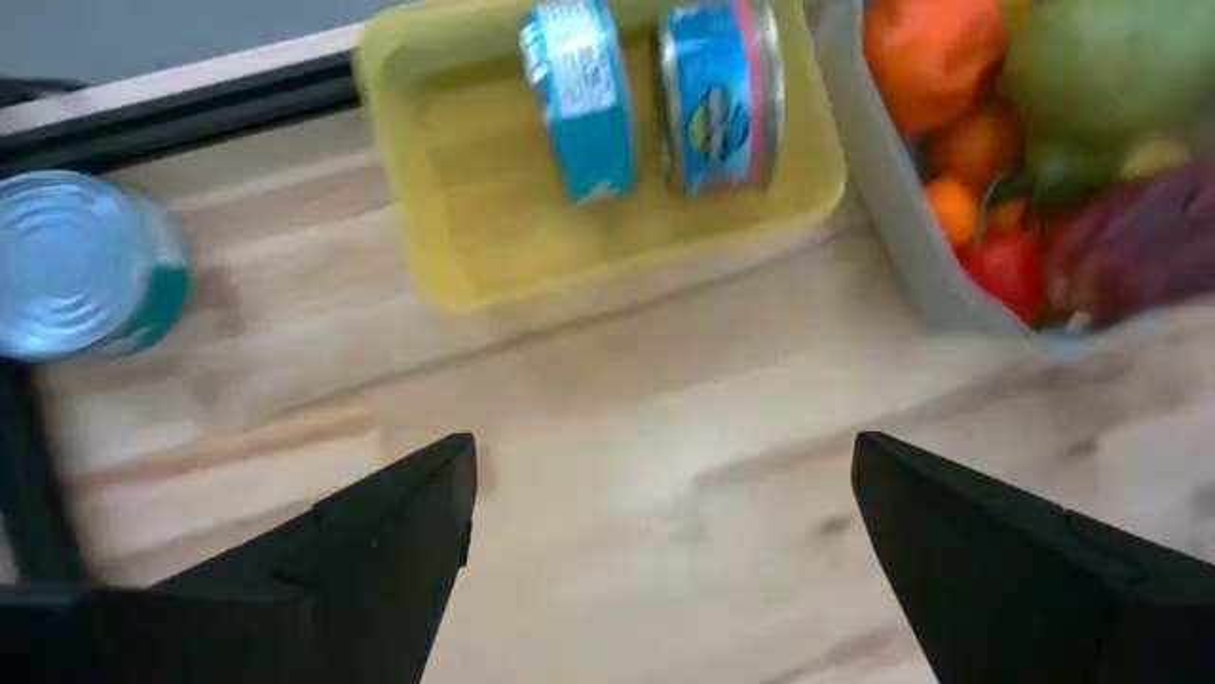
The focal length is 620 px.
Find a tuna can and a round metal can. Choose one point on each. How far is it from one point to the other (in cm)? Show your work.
Tuna can: pixel (718, 78), depth ≈ 23.6 cm
Round metal can: pixel (95, 257), depth ≈ 27.2 cm
Offset in the image plane ≈ 27.9 cm
Depth offset = 27.2 − 23.6 = 3.6 cm
Distance = √(offset in the image plane² + depth offset²) = √(27.9² + 3.6²) = 28.1 cm
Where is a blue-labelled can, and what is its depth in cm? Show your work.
Location: (566, 37)
Edge pixels: (544, 107), (627, 89)
Size in the image = √((627 − 544)² + (107 − 89)²) = 85 px
Real size ≈ 3.2 cm
Depth = focal length × real size ÷ size in the image = 620 × 3.2 ÷ 85 = 23.3 cm
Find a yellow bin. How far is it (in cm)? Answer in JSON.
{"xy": [504, 244], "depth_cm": 31.5}
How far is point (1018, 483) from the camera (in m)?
0.33
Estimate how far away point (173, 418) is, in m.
0.30
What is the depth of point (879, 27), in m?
0.28
